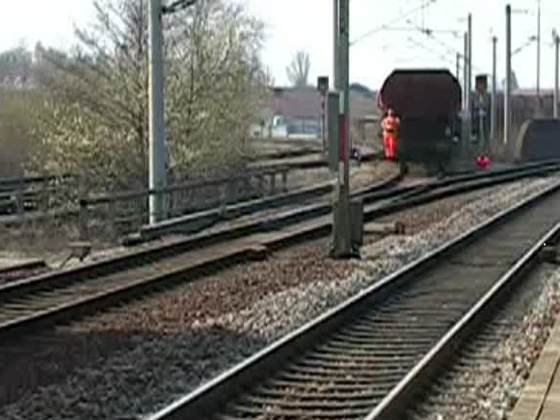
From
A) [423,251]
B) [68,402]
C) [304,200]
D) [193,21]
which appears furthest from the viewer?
[193,21]

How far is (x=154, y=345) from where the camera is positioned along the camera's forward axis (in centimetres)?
1550

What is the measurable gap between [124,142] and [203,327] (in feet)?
100.0

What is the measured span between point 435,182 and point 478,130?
15.4m

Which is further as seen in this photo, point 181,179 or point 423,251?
point 181,179

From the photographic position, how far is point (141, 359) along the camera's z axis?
47.9ft

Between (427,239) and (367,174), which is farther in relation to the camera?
(367,174)

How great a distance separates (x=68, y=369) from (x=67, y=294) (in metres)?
6.01

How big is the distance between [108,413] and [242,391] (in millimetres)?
1207

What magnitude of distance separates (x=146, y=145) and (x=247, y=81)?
10496mm

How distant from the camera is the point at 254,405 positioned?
1240cm

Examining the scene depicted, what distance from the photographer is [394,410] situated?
11827 millimetres

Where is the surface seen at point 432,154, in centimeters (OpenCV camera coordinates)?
(522, -190, 5937)

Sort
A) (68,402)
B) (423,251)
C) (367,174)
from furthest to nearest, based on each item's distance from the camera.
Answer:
(367,174) > (423,251) > (68,402)

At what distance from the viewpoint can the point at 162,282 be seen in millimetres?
20844

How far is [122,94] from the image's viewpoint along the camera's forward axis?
4717 centimetres

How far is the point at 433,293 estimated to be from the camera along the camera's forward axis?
20.9 metres

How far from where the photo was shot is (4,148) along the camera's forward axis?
6286 centimetres

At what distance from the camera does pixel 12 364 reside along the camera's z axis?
14.2 meters

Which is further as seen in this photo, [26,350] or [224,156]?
[224,156]

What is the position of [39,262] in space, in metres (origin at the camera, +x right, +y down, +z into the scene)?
(-3.41, 0.74, 24.42)

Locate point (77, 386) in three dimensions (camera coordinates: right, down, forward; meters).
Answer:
(-1.54, 1.34, 13.09)

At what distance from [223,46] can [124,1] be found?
4.18 m
